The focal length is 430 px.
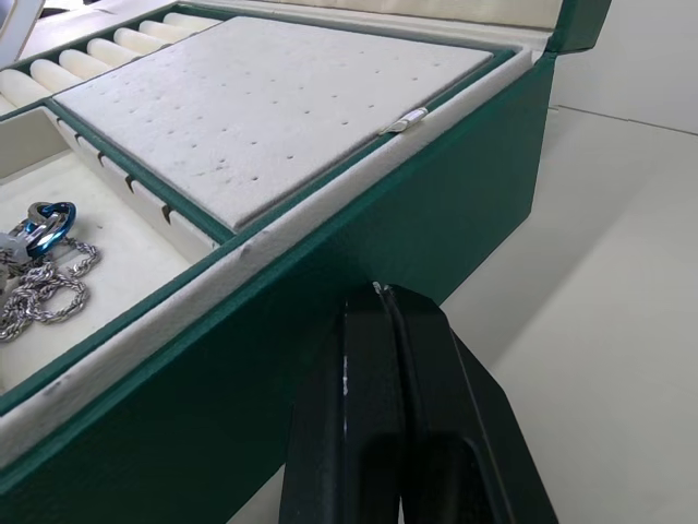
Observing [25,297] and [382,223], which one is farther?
[25,297]

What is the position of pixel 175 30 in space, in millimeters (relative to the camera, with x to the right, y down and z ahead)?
(-83, -113, 203)

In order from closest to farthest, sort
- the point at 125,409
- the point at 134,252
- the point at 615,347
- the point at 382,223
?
the point at 125,409
the point at 382,223
the point at 615,347
the point at 134,252

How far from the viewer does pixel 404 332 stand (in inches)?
2.81

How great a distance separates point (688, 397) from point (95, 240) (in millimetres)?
183

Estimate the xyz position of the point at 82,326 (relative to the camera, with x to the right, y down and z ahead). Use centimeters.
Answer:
(-7.8, 1.8, 12.4)

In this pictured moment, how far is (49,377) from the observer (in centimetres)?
6.2

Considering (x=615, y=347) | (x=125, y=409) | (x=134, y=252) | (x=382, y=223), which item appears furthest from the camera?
(x=134, y=252)

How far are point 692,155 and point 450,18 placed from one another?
4.42 inches

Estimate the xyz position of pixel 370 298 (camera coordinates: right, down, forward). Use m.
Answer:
(0.004, 0.007, 0.083)

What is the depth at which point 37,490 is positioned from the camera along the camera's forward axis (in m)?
0.062

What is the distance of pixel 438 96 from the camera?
10.1 cm

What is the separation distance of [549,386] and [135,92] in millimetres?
165

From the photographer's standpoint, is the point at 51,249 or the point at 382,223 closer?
the point at 382,223

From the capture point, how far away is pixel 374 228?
9.1 cm

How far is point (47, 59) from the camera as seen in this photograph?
20.6 centimetres

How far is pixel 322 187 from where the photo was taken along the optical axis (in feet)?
0.274

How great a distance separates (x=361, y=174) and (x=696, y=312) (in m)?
0.106

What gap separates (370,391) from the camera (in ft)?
0.198

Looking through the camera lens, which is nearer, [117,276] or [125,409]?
[125,409]

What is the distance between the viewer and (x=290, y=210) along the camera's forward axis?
0.259 ft

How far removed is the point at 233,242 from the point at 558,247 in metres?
0.114
